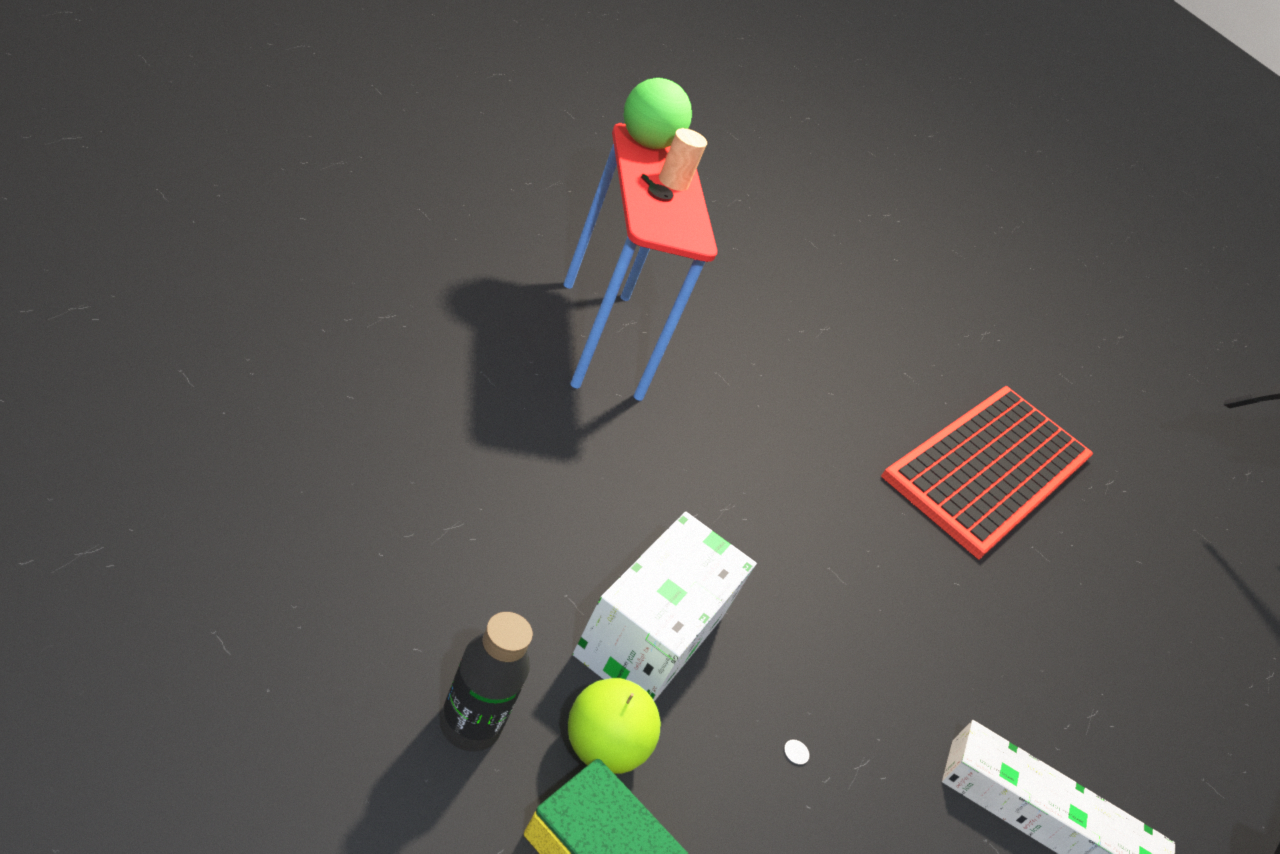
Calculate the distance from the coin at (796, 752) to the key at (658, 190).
51.6 cm
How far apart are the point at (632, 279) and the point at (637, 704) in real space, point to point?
57.1 cm
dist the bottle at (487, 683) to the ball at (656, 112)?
58.0 cm
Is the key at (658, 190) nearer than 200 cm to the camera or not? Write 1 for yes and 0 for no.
1
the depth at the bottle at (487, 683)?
70.2 cm
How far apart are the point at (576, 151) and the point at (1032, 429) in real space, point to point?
68.0 cm
